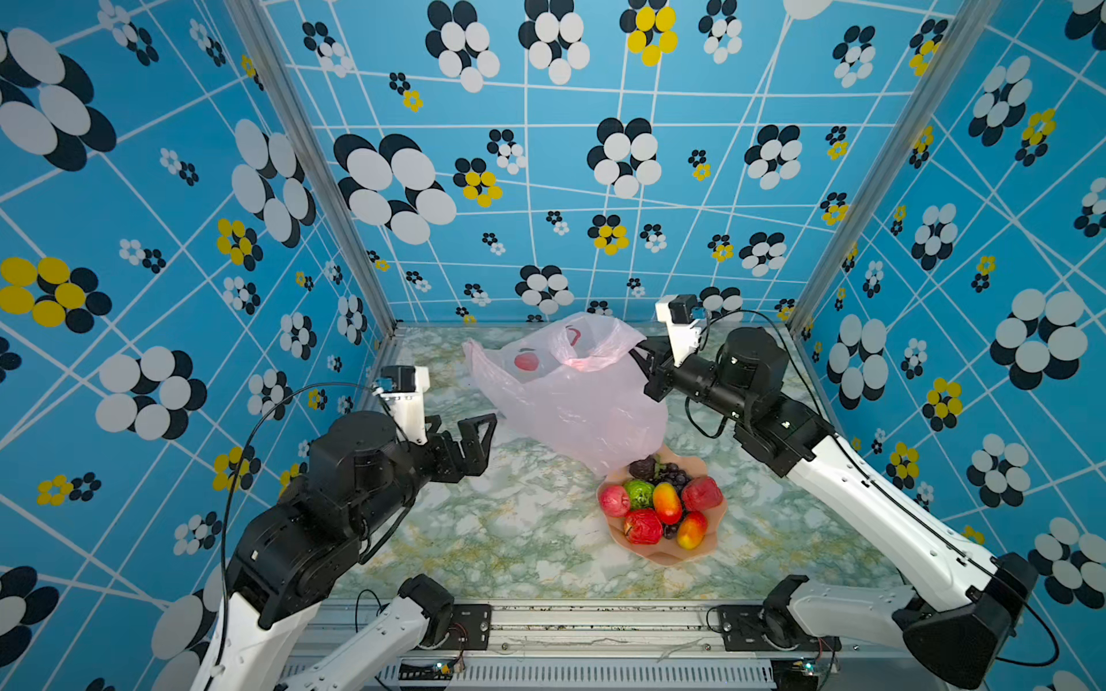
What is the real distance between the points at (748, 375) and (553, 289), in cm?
76.4
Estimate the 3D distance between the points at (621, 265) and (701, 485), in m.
0.595
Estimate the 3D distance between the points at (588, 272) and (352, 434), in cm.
86.2
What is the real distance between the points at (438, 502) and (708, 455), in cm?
60.8
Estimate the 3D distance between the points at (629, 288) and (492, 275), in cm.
37.8
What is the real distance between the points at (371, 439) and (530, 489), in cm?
58.7
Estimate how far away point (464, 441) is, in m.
0.493
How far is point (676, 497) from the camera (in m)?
0.812
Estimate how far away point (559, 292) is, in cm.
119.8
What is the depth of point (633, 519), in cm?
79.5
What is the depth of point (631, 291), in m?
1.191
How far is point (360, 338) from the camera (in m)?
1.136
